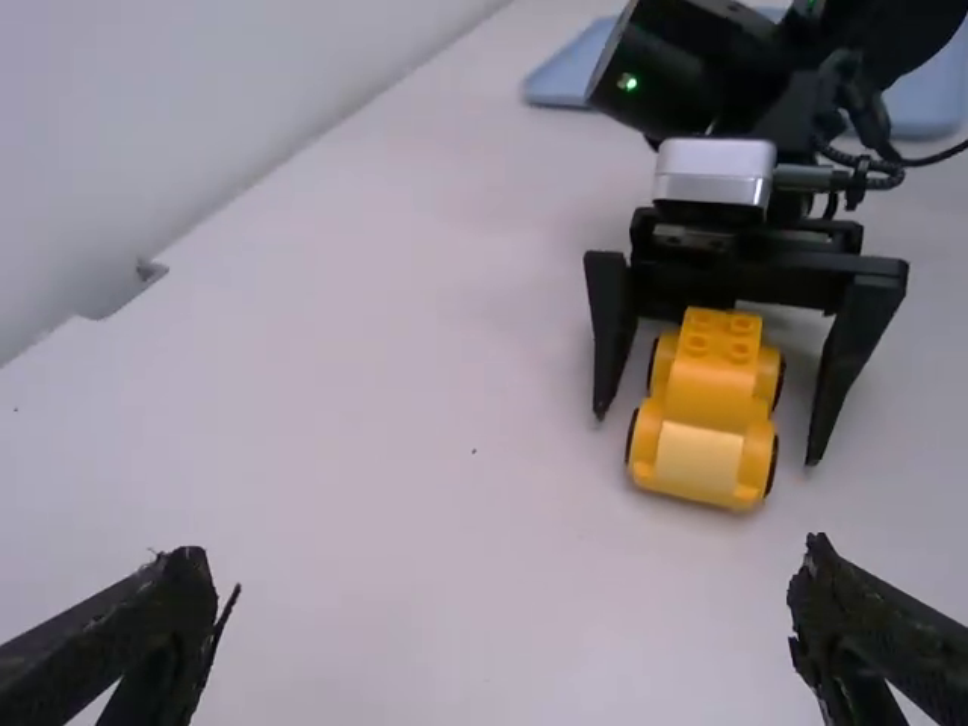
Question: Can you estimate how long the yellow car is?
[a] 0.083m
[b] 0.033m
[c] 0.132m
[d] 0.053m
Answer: a

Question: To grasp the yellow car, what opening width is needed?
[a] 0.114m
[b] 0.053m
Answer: b

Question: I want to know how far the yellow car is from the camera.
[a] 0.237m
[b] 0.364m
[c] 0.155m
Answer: a

